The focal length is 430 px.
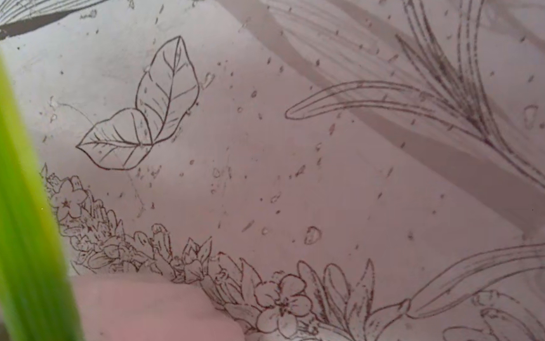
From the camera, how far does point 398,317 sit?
15.5 centimetres

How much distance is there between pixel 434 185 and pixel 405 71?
3.7 cm

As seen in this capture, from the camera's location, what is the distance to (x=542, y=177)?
154 mm

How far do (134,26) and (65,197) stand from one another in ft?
0.260

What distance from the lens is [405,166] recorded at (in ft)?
0.530

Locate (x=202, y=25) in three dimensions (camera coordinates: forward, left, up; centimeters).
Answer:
(18.4, 3.1, 5.5)

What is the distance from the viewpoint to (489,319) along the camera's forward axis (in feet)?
0.495

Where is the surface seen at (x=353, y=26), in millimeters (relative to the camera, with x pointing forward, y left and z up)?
(171, -25, 45)

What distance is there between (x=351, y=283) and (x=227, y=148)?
0.215ft

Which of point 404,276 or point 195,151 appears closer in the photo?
point 404,276

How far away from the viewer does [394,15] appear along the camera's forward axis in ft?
0.554

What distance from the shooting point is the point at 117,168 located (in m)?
0.185

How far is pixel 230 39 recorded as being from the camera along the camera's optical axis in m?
0.180

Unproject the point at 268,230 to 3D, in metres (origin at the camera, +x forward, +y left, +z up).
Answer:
(0.168, 0.003, -0.022)

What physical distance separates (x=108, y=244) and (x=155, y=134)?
0.050m

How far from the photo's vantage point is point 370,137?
16.5 centimetres

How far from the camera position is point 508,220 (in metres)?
0.154

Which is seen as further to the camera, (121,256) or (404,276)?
(121,256)

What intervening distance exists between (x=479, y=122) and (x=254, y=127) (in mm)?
71

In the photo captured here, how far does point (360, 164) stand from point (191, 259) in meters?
0.071
